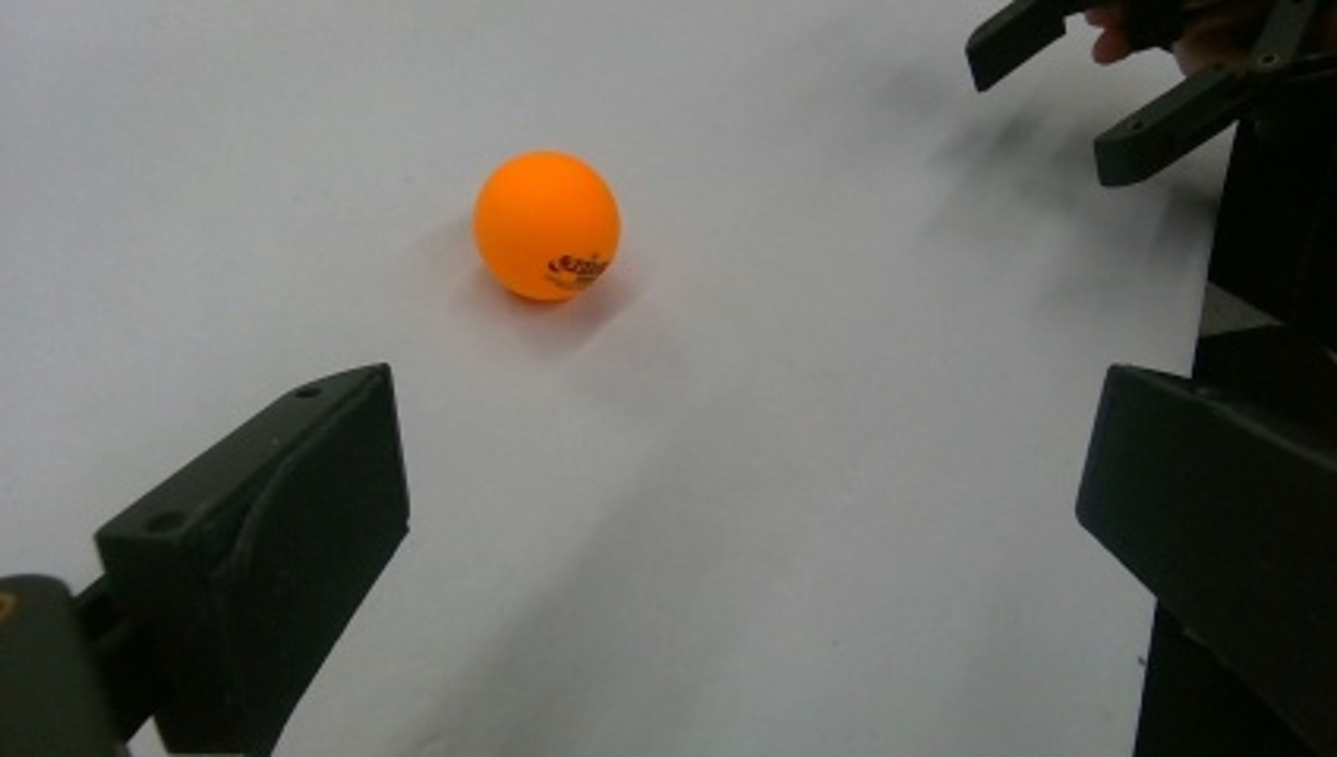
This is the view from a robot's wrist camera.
The width across the orange ball at 543,209 works out to 39 mm.
In camera coordinates, the orange ball at 543,209 has a depth of 176 mm.
